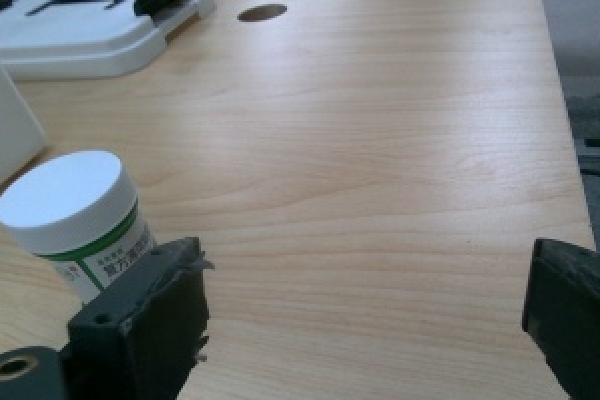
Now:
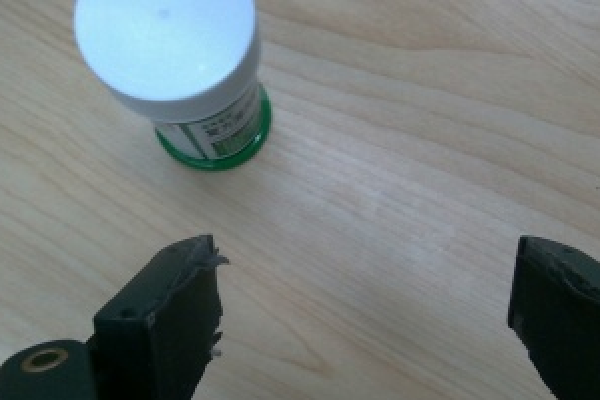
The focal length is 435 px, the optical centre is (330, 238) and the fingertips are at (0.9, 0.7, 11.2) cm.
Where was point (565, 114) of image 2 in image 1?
[419, 205]
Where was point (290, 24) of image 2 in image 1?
[186, 218]
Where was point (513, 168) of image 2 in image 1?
[388, 249]
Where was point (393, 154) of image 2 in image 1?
[284, 270]
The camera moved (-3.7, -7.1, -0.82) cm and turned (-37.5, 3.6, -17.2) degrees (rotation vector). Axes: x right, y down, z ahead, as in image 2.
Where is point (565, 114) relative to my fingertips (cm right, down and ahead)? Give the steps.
Match in image 1: (419, 205)
Lens distortion: small
With the camera's turn undone = (419, 205) rotated by (37.5, -3.6, 17.2) degrees = (472, -104)
Disparity in y = -104 - 114 = -218 px
Pixels from centre = -104 - 238 = -342 px
Depth = (focal length * move down - pixels from centre * move ahead) / disparity = (435 * (-7.1) - (-342) * (-0.82)) / (-218) = (-3088.5 - 280.44) / (-218) = -3368.94 / (-218) = 15.5 cm
Right of the camera ~ 8.5 cm
Down from the camera ~ -4.5 cm
Offset = (right, down, depth) - fingertips = (8.5, -4.5, 15.5) - (0.9, 0.7, 11.2) = (7.6, -5.2, 4.3) cm
Between the fingers? no
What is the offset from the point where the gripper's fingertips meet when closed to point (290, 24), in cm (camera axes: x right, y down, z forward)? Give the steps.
Match in image 1: (186, 218)
Lens distortion: small
With the camera's turn undone = (186, 218) rotated by (37.5, -3.6, 17.2) degrees = (168, -204)
Disparity in y = -204 - 24 = -228 px
Pixels from centre = -204 - 238 = -442 px
Depth = (focal length * move down - pixels from centre * move ahead) / disparity = (435 * (-7.1) - (-442) * (-0.82)) / (-228) = (-3088.5 - 362.44) / (-228) = -3450.94 / (-228) = 15.1 cm
Right of the camera = (x - centre x) * depth / focal length = (290 - 330) * 15.1 / 435 = -1.4 cm
Down from the camera = (y - centre y) * depth / focal length = (24 - 238) * 15.1 / 435 = -7.4 cm
Offset = (right, down, depth) - fingertips = (-1.4, -7.4, 15.1) - (0.9, 0.7, 11.2) = (-2.3, -8.1, 3.9) cm
Between the fingers? no
